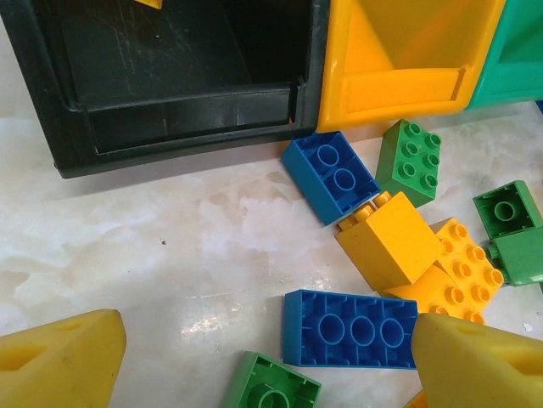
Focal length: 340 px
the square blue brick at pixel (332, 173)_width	3.7 cm
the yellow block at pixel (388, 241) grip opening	4.3 cm
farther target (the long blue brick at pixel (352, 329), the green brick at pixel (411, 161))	The green brick
